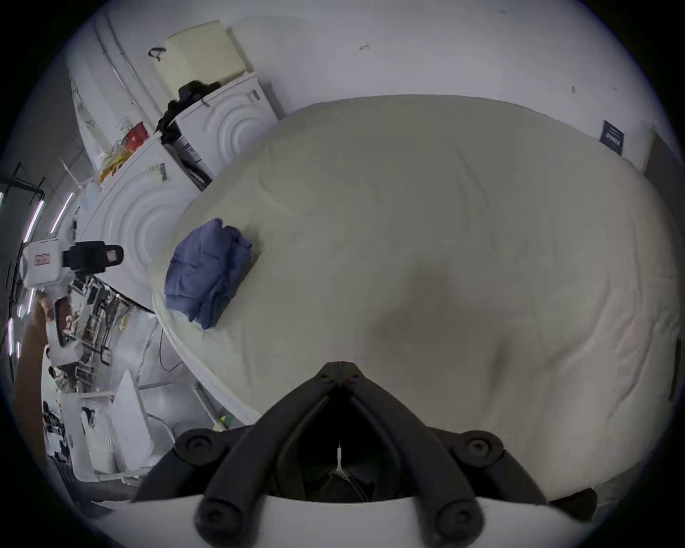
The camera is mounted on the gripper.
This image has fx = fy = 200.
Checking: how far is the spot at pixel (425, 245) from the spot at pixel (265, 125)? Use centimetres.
116.9

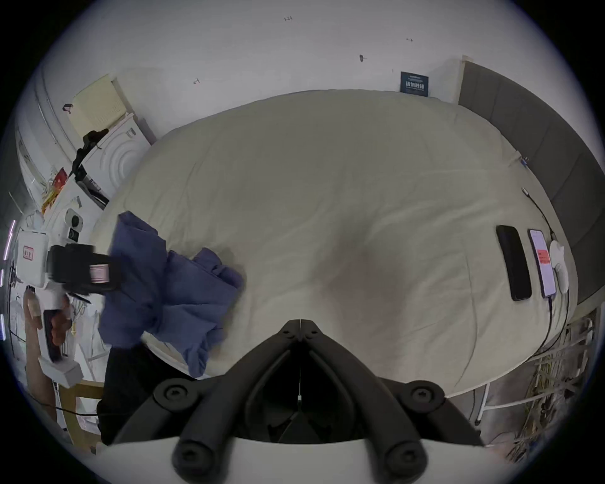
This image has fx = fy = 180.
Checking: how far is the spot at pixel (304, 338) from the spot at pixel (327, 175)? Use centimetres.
30.6

